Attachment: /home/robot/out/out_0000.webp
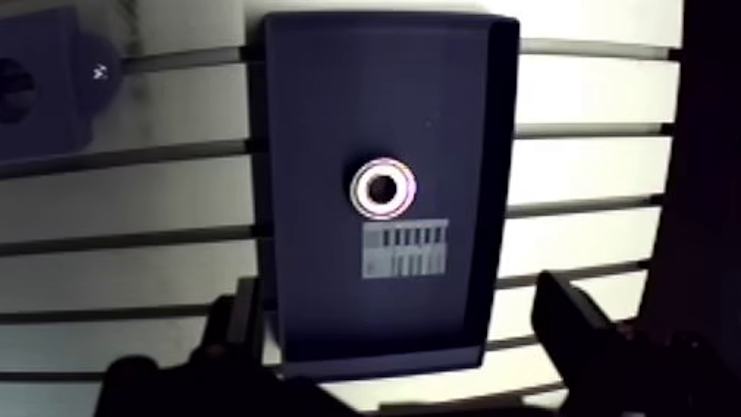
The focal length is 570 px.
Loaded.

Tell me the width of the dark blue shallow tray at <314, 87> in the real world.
approximately 13.9 centimeters

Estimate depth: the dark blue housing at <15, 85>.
approximately 27.2 centimeters

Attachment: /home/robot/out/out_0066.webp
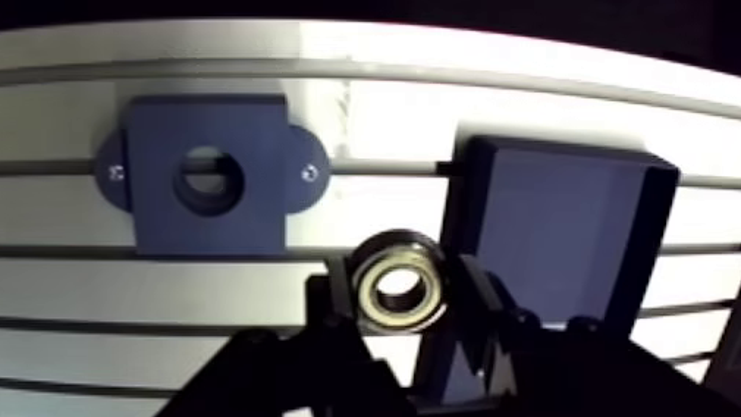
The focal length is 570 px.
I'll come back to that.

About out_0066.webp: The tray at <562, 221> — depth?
approximately 30.3 centimeters

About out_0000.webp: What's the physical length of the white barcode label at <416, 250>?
approximately 5.1 centimeters

